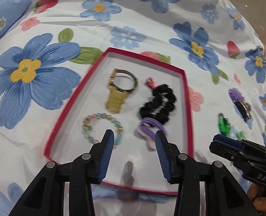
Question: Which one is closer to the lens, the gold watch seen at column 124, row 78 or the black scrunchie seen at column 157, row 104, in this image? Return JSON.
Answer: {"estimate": "black scrunchie"}

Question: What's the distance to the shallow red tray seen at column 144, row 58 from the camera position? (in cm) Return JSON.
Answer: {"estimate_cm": 29.9}

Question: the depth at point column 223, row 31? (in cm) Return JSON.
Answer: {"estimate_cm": 41.1}

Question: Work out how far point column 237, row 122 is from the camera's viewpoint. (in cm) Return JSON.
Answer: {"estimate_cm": 29.8}

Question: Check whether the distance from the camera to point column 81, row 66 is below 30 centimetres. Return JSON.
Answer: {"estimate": true}

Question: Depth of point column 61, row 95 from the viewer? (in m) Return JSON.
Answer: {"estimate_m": 0.197}

